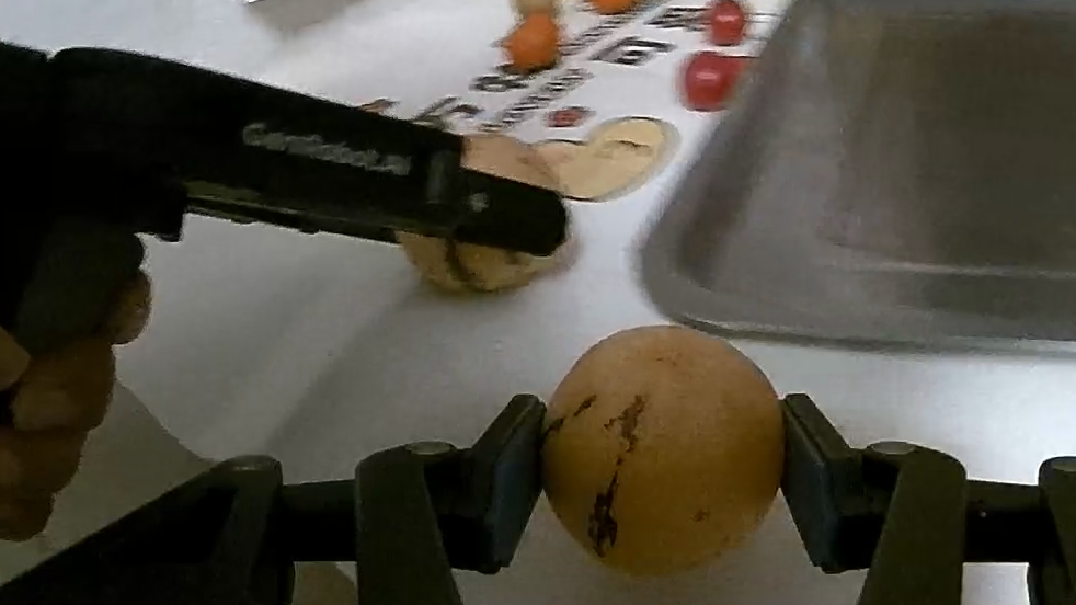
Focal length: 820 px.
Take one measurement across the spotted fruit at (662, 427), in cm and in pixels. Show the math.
Physical size ≈ 4.0 cm
Edge pixels: (662, 326), (662, 575)
Size in pixels = 575 - 326 = 249 px
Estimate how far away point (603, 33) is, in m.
0.428
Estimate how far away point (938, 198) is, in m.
0.261
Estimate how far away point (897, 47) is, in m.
0.364
